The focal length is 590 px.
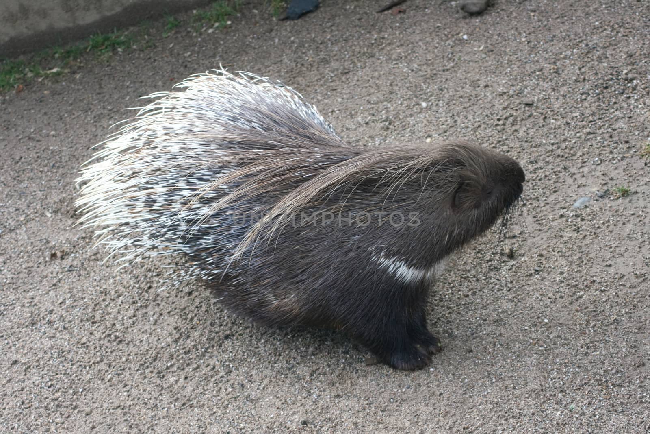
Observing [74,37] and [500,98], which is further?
[74,37]

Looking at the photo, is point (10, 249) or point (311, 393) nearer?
point (311, 393)

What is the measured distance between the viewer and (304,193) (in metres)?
2.36

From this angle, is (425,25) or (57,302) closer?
(57,302)

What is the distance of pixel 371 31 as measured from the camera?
4777 mm

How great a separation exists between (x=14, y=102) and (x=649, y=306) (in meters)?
4.64

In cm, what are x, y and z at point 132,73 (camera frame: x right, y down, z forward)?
(-157, -117, 479)

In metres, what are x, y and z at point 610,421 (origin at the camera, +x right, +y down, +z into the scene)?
(1.17, 0.84, 2.42)

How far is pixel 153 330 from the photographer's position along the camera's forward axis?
120 inches

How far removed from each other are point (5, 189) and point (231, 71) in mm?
1845

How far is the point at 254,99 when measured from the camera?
2953 mm

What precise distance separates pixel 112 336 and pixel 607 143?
3.05 m

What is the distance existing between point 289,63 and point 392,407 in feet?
9.68

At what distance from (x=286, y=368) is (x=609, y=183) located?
209cm

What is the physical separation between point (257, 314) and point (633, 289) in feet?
6.00

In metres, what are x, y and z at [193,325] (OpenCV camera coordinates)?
(-0.68, 0.56, 3.05)

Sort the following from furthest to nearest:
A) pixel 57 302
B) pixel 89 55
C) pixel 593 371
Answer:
1. pixel 89 55
2. pixel 57 302
3. pixel 593 371

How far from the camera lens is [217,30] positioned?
505 cm

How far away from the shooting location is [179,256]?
2.96 meters

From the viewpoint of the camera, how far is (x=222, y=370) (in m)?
2.83

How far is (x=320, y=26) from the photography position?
4.89 meters

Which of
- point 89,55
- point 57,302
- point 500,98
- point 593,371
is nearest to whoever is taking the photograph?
point 593,371

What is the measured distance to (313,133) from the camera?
8.96ft
